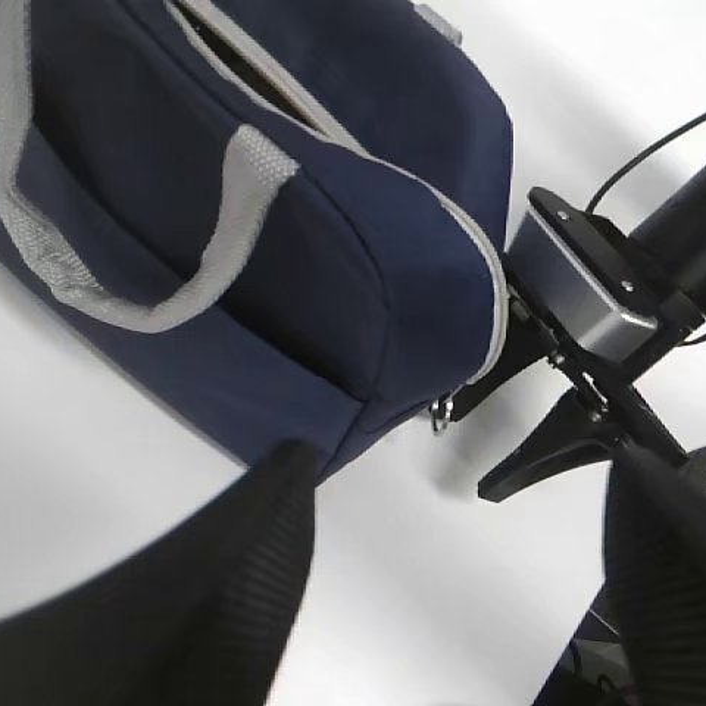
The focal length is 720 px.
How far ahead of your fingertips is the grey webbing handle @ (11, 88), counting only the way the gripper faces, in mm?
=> 117
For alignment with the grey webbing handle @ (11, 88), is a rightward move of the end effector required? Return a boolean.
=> False
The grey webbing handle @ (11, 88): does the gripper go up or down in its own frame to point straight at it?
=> up
